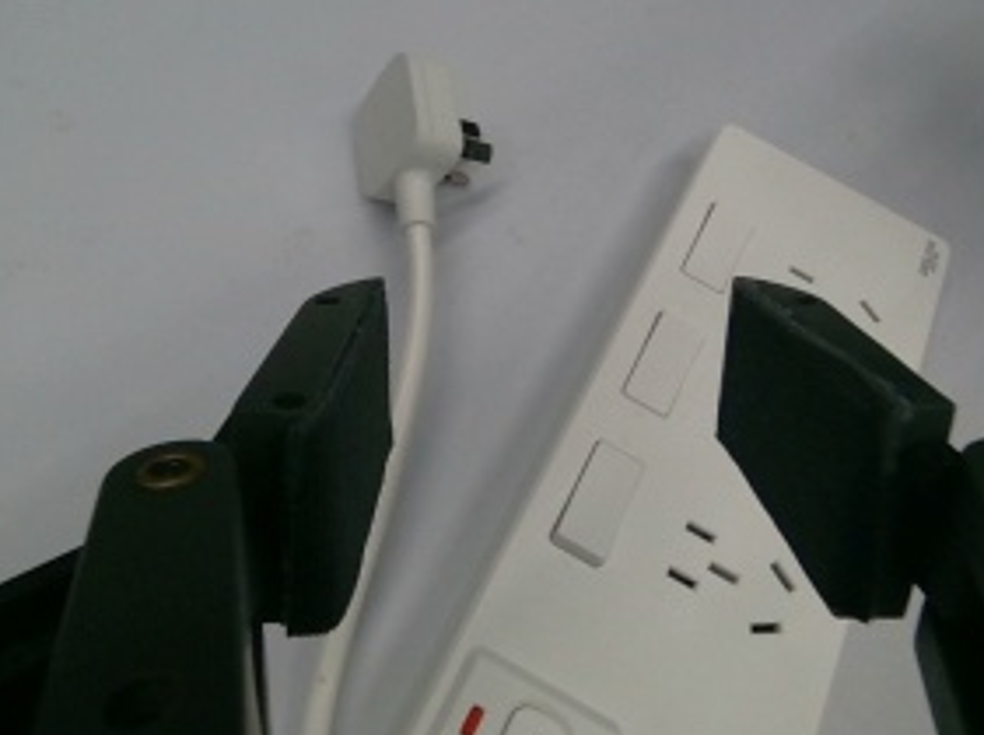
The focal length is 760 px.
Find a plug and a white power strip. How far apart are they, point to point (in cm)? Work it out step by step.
Plug: pixel (418, 148), depth ≈ 21.5 cm
White power strip: pixel (649, 635), depth ≈ 17.9 cm
Gap in the image plane ≈ 13.7 cm
Depth gap = 21.5 - 17.9 = 3.6 cm
Distance = sqrt(gap in the image plane^2 + depth gap^2) = sqrt(13.7^2 + 3.6^2) = 14.2 cm
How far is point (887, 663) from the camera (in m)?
0.212
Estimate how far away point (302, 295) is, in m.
0.221
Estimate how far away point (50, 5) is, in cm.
24.3
